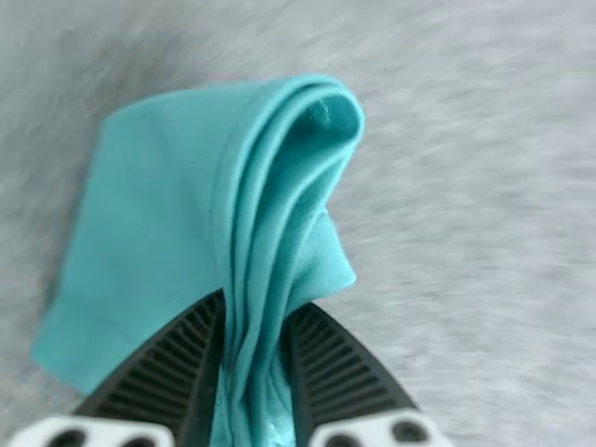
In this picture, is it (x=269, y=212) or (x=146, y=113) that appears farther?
(x=146, y=113)

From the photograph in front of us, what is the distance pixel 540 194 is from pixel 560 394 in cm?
11.0

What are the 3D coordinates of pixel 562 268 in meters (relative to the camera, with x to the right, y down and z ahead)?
(0.143, 0.025, 0.234)

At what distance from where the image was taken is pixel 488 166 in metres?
0.24

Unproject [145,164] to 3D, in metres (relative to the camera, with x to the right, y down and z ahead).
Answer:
(-0.072, -0.027, 0.191)

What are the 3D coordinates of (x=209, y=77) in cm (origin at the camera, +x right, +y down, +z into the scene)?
(-5.4, -8.4, 24.2)

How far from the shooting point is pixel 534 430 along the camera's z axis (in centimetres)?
22.8

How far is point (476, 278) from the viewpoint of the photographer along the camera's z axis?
0.766ft

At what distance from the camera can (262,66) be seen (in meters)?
0.24

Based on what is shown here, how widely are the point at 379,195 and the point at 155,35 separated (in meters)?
0.16

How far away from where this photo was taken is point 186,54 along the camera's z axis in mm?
243

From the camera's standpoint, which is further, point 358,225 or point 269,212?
point 358,225

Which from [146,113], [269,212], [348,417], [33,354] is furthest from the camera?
[33,354]

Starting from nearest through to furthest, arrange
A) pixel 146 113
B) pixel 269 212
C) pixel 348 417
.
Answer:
pixel 348 417 < pixel 269 212 < pixel 146 113

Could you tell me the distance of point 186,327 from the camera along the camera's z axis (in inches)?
4.31

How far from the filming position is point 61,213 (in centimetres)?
23.6

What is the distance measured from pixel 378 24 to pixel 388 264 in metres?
0.14

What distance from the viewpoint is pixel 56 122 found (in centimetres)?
24.0

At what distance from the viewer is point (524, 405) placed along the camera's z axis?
0.23 m

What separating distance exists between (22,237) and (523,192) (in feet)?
0.93

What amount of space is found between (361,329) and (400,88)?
13.8 cm

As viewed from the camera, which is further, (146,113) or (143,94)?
(143,94)

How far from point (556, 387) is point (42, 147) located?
316 mm
